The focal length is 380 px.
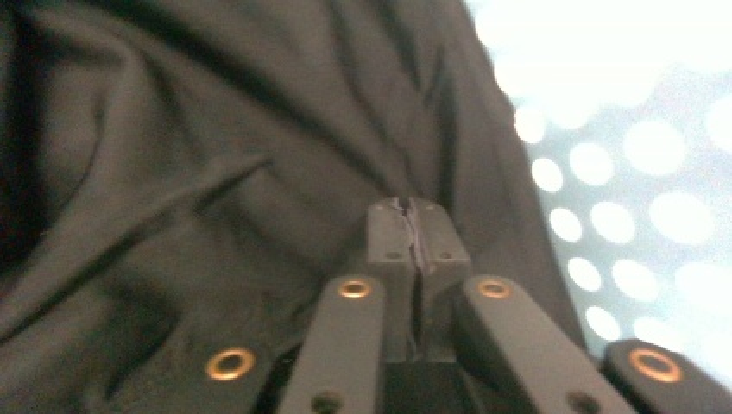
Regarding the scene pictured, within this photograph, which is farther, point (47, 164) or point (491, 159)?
point (491, 159)

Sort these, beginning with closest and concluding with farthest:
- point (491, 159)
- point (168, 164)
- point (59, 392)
1. point (59, 392)
2. point (168, 164)
3. point (491, 159)

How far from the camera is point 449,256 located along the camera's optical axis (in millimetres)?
81

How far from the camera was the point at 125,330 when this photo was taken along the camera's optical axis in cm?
10.8

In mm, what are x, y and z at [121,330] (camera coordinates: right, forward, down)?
(-70, 107, 36)

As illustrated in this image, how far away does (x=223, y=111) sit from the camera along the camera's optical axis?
0.404 feet

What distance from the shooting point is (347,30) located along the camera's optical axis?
125 millimetres

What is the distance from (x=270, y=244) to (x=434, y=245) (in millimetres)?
63

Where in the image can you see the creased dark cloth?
(216, 130)

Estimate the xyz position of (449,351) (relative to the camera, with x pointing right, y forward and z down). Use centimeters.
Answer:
(1.8, 8.0, 3.1)

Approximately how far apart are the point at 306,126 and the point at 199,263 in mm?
56

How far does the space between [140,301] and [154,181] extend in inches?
1.42

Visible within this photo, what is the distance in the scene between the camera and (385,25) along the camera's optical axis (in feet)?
0.418

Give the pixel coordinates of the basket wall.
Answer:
[639,173]

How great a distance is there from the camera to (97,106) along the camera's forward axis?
11.2cm

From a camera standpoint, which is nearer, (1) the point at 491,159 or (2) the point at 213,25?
(2) the point at 213,25

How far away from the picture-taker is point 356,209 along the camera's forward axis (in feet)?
0.429

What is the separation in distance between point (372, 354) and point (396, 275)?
2.5cm

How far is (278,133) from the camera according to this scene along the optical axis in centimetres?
12.6
